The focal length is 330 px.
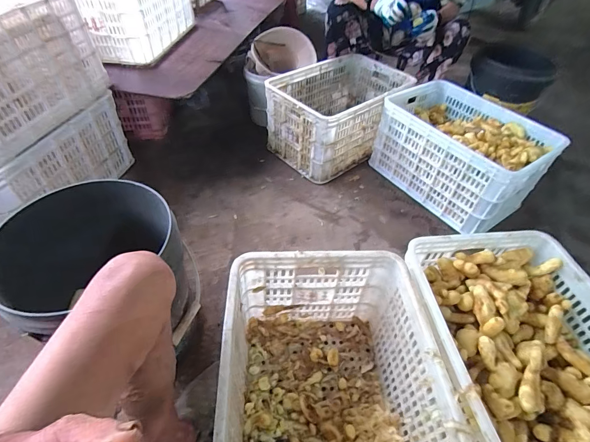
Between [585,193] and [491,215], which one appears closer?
[491,215]

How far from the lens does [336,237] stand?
3.654ft

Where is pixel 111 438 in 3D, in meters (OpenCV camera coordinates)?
(-0.127, 0.150, 0.228)

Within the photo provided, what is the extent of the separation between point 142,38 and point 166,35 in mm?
168

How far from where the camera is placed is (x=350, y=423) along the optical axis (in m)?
0.709

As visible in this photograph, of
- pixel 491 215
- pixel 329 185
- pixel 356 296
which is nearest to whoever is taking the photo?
pixel 356 296

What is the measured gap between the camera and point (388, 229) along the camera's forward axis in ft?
3.853

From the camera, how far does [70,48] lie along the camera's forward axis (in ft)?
3.291

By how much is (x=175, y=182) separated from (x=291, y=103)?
52.9cm

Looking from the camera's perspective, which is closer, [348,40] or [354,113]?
[354,113]

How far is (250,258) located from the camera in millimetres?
671

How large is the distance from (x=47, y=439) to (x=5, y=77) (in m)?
0.948

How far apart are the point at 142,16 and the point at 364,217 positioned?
1.064 metres

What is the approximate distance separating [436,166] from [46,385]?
1154mm

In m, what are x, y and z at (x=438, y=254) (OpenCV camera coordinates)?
(0.338, 0.080, 0.780)

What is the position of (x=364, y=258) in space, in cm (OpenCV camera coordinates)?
(14.6, 7.9, 69.6)

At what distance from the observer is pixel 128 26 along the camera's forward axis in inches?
46.97

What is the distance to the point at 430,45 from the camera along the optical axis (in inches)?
54.92

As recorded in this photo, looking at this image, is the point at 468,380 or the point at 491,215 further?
the point at 491,215

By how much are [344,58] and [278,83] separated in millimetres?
409

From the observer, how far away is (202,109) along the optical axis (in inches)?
66.06

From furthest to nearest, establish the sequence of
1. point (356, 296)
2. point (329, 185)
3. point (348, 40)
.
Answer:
point (348, 40) → point (329, 185) → point (356, 296)

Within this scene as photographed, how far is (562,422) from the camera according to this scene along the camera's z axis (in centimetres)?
59.8
